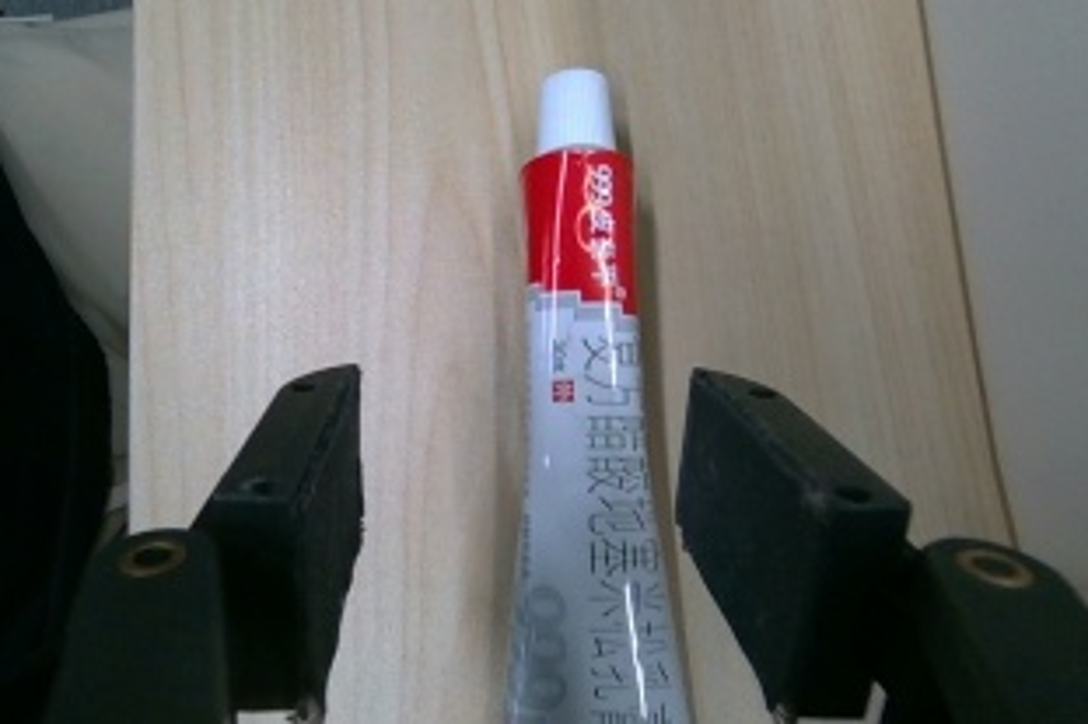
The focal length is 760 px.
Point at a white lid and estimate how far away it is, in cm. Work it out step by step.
Position in the image: (575, 92)
Endpoints: (541, 112), (611, 108)
Size in pixels = sqrt((611 - 541)^2 + (112 - 108)^2) = 70 px
True size: about 1.3 cm
Distance from the camera = focal length * true size / size in pixels = 760 * 1.3 / 70 = 14.1 cm
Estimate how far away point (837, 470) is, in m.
0.073
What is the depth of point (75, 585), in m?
0.236
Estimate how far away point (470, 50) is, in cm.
16.6
